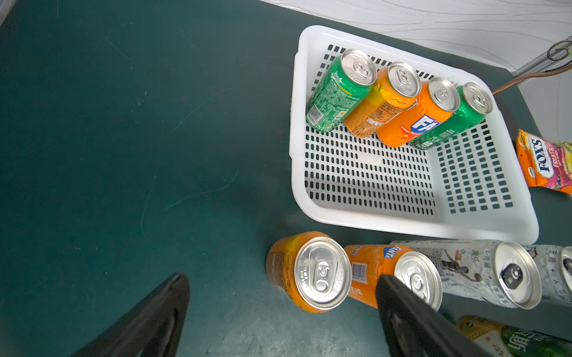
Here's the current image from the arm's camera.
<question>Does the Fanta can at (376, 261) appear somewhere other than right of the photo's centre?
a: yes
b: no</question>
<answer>b</answer>
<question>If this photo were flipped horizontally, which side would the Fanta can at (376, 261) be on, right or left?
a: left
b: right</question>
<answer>a</answer>
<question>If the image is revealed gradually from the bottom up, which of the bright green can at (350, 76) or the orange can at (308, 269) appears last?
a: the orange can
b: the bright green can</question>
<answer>b</answer>
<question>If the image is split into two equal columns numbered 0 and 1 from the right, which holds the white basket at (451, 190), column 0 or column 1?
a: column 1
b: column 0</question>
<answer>b</answer>
